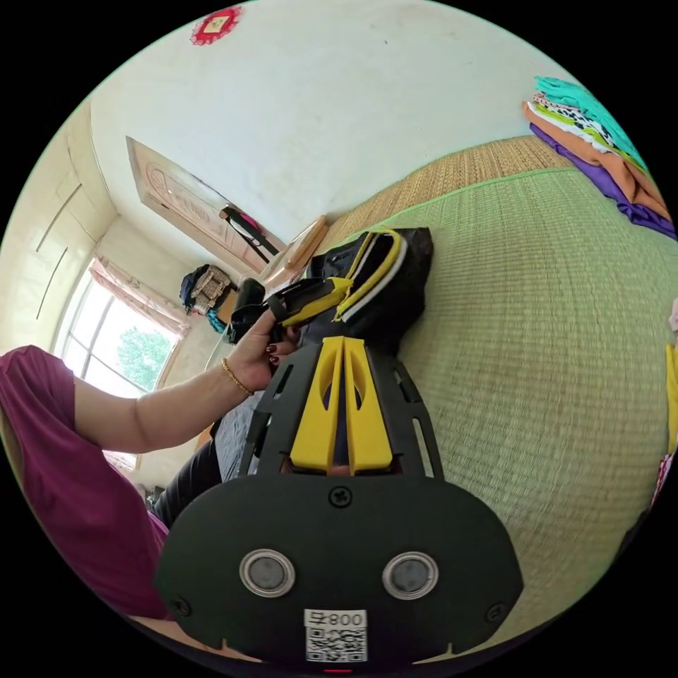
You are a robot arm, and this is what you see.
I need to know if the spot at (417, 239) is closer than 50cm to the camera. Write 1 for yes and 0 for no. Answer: 1
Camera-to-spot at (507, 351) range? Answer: 12.0cm.
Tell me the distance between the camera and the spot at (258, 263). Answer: 156.5cm.
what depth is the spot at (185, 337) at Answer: 226.2cm.
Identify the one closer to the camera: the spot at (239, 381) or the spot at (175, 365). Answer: The spot at (239, 381).
